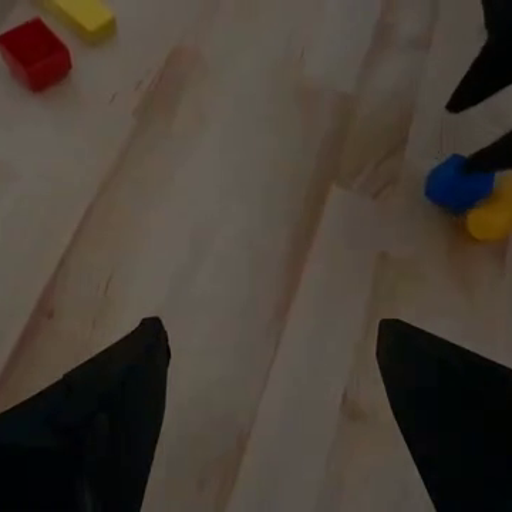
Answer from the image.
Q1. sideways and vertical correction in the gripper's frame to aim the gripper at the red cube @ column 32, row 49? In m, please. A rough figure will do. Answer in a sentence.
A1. Shift 0.14 m left and 0.08 m up.

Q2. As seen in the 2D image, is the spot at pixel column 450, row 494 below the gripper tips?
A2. Yes.

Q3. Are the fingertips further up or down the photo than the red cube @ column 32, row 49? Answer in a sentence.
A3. In the photo, the fingertips appear further down.

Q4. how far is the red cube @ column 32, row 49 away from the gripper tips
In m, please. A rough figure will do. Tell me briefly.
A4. Roughly 0.27 m.

